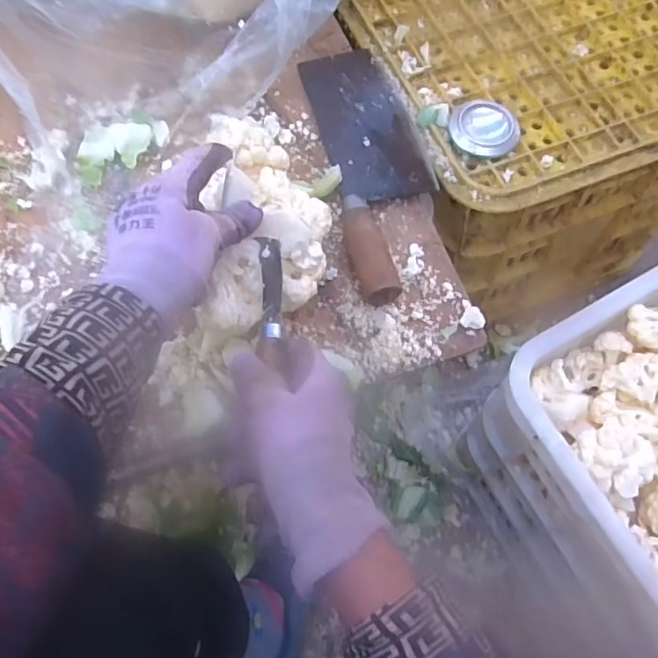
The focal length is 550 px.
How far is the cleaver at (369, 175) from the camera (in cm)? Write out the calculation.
Opposite edges: (326, 56), (392, 301)
Real size ~ 22.5 cm
Size in the image = sqrt((392 - 326)**2 + (301 - 56)**2) = 254 px
Distance from the camera = focal length * real size / size in the image = 550 * 22.5 / 254 = 48.7 cm
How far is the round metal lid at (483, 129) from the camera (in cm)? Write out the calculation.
Opposite edges: (447, 129), (520, 129)
Real size ~ 6.8 cm
Size in the image = 520 - 447 = 73 px
Distance from the camera = focal length * real size / size in the image = 550 * 6.8 / 73 = 51.2 cm
